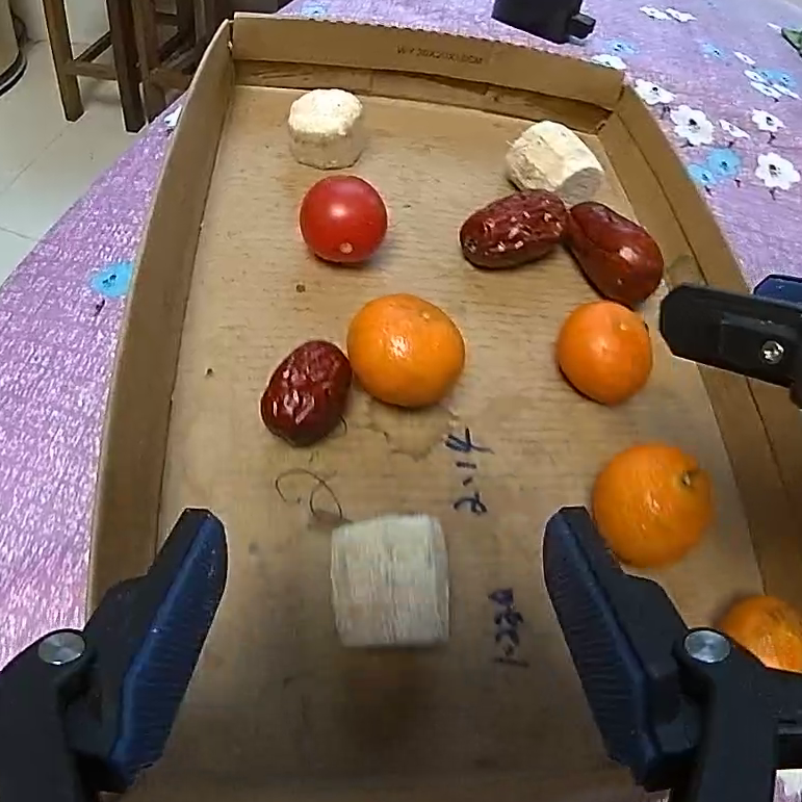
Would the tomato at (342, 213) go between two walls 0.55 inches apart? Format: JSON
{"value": false}
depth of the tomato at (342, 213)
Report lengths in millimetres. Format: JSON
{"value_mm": 206}
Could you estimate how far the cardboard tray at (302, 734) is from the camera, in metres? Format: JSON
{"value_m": 0.137}
